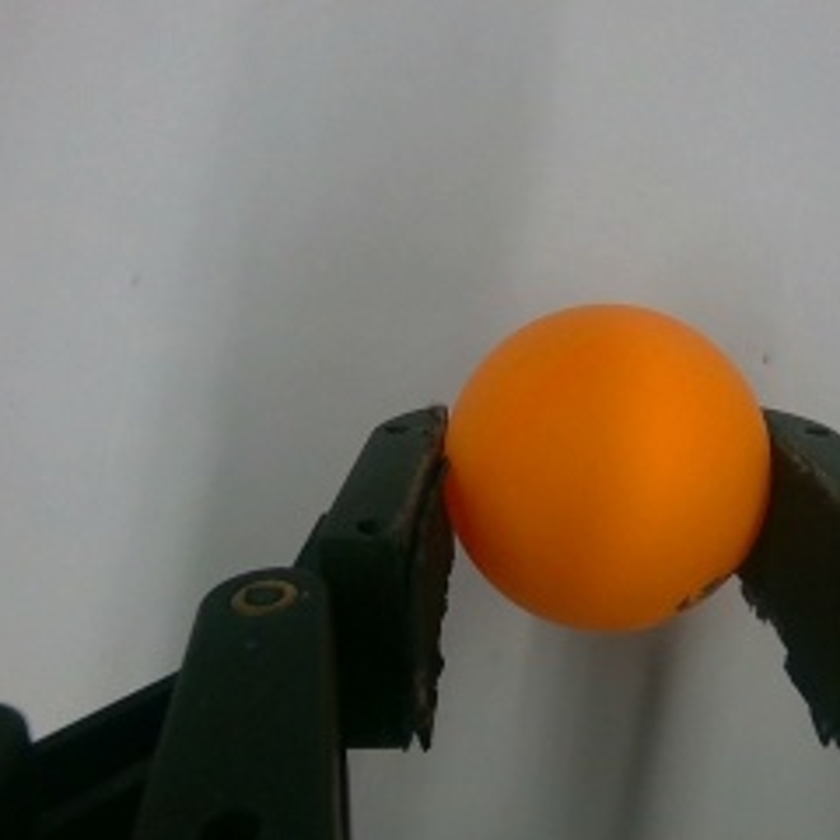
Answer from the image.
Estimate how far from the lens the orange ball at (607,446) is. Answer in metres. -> Depth: 0.074 metres.
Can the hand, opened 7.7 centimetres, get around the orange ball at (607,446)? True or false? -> true
